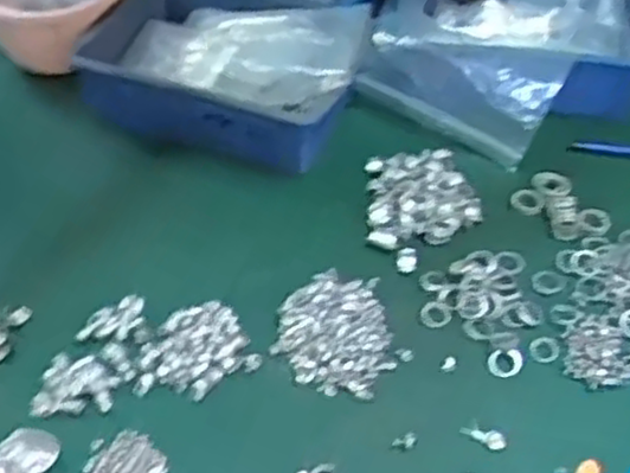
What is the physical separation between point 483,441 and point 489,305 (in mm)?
120

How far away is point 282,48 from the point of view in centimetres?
79.9

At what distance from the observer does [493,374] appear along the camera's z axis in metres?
0.640

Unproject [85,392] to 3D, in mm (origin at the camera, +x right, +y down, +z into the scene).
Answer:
(-160, 109, 611)

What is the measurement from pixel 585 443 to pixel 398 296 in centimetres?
17.5

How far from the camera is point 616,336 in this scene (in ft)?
2.167

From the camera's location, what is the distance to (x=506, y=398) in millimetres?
623

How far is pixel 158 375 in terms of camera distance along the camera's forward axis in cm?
62.4

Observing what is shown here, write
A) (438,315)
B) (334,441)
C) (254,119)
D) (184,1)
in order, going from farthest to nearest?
(184,1) → (254,119) → (438,315) → (334,441)

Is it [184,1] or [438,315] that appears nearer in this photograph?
[438,315]

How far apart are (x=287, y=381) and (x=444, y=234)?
0.198m

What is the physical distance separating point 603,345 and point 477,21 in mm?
430

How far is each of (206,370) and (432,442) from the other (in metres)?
0.168

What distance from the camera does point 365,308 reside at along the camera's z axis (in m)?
0.664

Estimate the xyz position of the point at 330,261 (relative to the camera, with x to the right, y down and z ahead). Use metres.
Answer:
(0.014, 0.021, 0.737)

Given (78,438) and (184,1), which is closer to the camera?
(78,438)

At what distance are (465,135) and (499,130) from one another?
3.1 cm

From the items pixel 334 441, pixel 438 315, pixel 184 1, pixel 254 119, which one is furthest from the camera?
pixel 184 1

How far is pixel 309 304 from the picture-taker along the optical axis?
0.664 m

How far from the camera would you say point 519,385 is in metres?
0.632

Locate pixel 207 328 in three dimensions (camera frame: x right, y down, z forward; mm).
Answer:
(-79, 68, 646)

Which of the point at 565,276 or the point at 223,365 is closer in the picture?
the point at 223,365

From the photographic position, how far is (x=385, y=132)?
85.2 cm
